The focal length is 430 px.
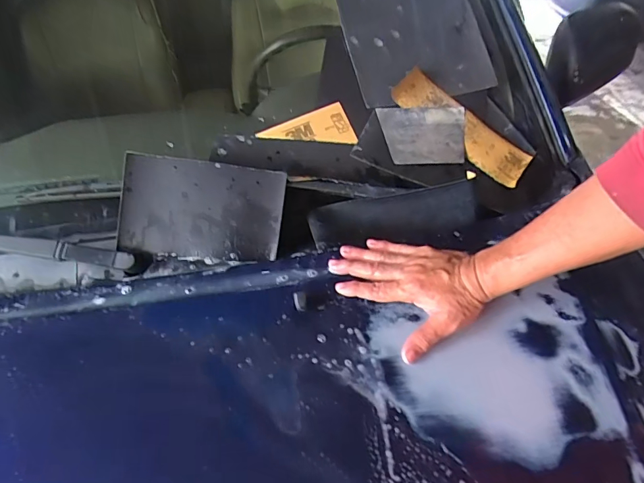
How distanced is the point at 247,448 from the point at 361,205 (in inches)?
13.96

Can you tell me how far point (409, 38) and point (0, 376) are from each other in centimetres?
79.2

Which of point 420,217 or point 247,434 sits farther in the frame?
point 420,217

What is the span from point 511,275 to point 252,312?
0.29m

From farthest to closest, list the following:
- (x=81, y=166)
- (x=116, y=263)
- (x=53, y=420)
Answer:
1. (x=81, y=166)
2. (x=116, y=263)
3. (x=53, y=420)

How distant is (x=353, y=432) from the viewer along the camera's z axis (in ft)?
1.39

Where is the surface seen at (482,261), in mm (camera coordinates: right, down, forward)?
(183, 23, 495)

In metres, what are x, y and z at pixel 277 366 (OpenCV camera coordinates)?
(-0.048, 0.136, 0.471)

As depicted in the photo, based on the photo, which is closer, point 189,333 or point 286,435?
point 286,435

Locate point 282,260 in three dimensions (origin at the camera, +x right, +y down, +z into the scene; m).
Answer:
(-0.051, 0.025, 0.563)

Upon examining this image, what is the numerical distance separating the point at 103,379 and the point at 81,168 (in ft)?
2.19

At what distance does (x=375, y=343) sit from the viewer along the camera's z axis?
19.24 inches

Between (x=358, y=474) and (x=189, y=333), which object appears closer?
(x=358, y=474)

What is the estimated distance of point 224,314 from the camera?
1.691ft

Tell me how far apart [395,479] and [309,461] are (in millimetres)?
81

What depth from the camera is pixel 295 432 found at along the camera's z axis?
42.3cm

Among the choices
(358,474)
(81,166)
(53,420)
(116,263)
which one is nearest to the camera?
(358,474)

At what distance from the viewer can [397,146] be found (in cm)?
67.6

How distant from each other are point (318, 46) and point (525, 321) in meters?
0.84

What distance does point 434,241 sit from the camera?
596mm

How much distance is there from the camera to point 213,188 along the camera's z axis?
0.63 m

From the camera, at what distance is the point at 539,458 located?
411mm

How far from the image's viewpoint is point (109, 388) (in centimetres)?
46.0
